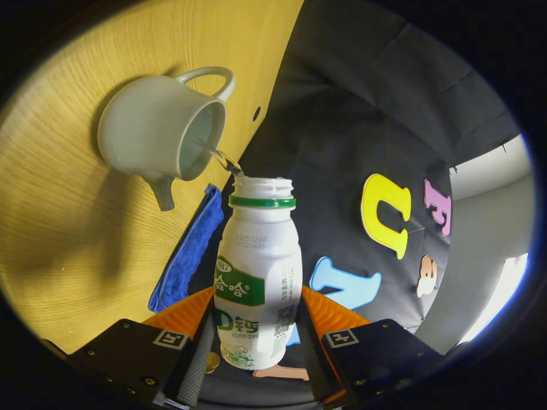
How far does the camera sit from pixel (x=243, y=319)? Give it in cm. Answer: 9.2 centimetres.
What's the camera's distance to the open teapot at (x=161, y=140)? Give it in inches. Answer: 2.7 inches.
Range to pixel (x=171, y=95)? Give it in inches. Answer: 2.6 inches.
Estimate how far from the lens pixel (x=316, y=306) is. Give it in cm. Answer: 10.1 centimetres.
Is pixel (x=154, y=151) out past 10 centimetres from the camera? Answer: No.
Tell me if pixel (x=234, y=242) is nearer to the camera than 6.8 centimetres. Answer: No.
